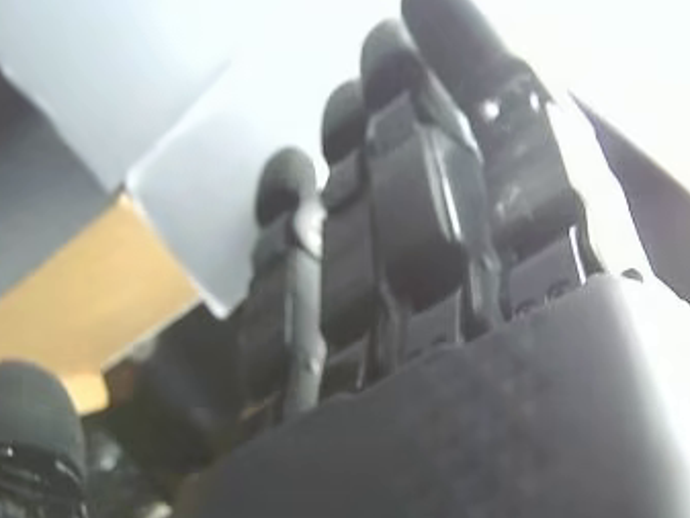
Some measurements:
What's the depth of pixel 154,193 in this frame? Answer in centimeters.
22.9
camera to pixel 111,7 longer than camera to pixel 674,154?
no
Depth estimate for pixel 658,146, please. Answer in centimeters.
56.0
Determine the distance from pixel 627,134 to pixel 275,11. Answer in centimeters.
43.8
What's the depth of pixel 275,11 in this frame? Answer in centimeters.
22.6
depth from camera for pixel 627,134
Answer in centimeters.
57.9
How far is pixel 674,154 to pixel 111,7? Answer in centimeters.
46.7
